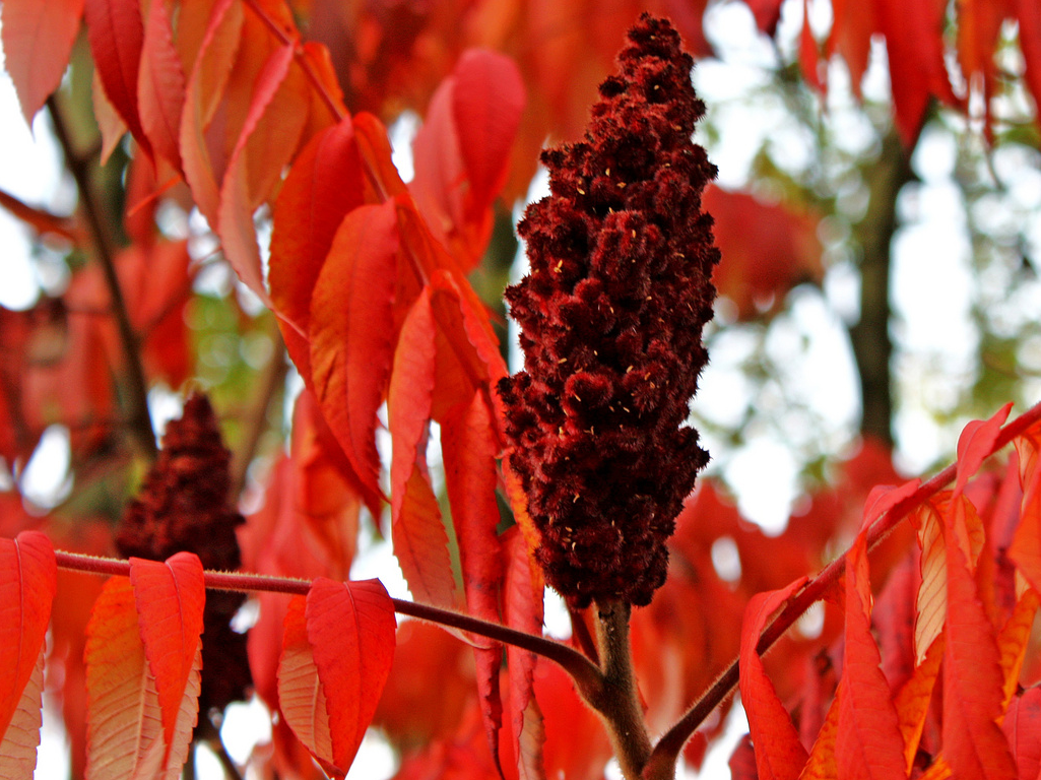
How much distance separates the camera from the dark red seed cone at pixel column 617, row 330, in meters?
0.457
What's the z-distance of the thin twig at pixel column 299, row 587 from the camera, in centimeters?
44.4
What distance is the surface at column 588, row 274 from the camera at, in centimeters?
45.8
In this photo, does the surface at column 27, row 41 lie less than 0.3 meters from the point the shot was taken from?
No.
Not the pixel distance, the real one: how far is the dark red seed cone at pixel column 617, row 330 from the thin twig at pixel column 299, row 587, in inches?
4.8
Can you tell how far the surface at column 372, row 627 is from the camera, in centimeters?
43.4
